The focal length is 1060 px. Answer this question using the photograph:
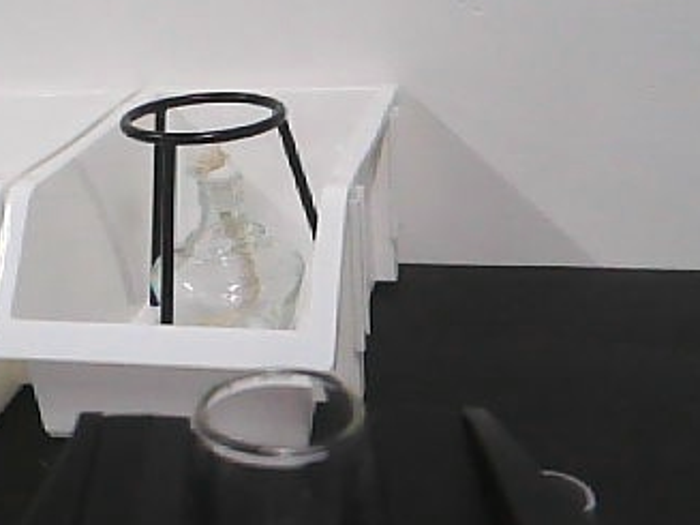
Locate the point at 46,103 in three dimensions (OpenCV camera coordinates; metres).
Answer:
(-0.190, -0.099, 0.647)

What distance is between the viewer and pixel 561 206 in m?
0.64

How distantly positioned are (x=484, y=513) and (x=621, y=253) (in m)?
0.56

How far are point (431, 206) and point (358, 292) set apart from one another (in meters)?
0.17

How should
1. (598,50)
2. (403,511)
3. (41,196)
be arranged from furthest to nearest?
1. (598,50)
2. (41,196)
3. (403,511)

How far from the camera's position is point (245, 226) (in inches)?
21.07

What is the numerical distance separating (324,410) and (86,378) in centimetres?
36.5

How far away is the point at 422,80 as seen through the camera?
61.8 cm

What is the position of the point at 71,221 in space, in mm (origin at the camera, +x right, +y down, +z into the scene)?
(-138, -20, 517)

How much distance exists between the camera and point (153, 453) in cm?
10.8

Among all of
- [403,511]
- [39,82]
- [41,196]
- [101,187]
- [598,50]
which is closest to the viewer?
[403,511]

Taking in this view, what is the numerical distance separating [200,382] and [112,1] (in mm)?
280

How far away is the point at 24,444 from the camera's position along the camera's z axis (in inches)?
19.11

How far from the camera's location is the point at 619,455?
1.528ft

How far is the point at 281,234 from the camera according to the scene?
552mm

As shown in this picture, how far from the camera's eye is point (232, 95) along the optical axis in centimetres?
54.9

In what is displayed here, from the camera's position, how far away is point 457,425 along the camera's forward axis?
118 millimetres

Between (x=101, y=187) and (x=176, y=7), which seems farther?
(x=176, y=7)

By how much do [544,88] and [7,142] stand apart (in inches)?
13.07

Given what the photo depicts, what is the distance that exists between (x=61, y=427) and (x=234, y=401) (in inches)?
15.51

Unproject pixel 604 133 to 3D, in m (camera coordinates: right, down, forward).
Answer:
(0.145, -0.074, 0.615)

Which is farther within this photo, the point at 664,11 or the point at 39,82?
the point at 39,82

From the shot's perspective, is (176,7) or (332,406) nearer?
(332,406)
